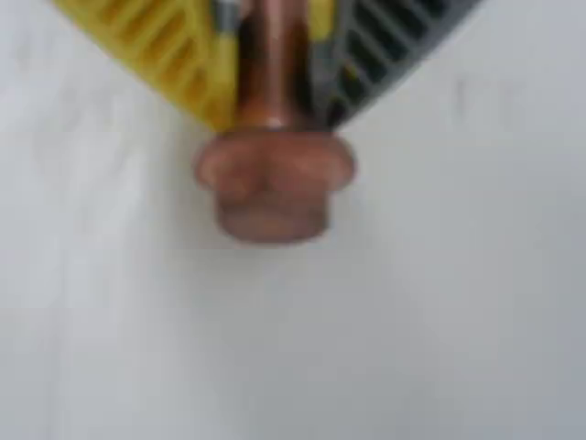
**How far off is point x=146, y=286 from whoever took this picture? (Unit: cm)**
13.5 cm

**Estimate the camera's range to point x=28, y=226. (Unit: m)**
0.133 m

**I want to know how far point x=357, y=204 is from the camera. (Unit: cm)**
12.0 cm

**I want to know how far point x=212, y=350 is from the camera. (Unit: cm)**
13.8 cm

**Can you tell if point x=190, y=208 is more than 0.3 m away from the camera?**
nope

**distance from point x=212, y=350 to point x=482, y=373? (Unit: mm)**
84 mm

